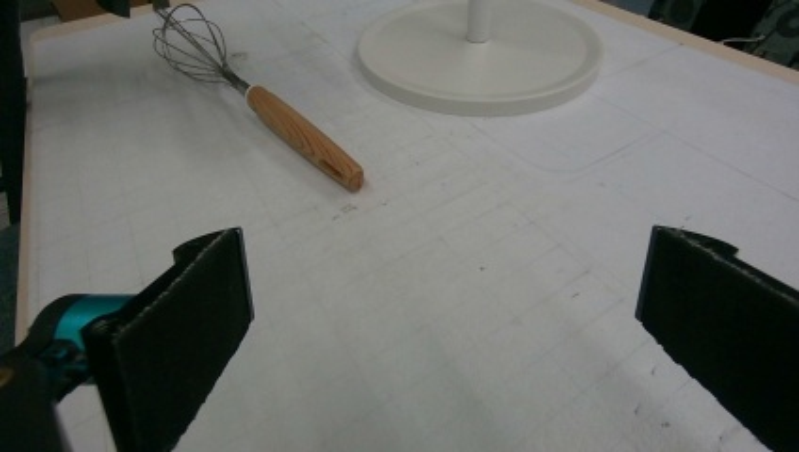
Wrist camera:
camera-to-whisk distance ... 405 millimeters
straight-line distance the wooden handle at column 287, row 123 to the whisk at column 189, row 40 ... 228 millimeters
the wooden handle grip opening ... 19 millimeters
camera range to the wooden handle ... 266 millimeters
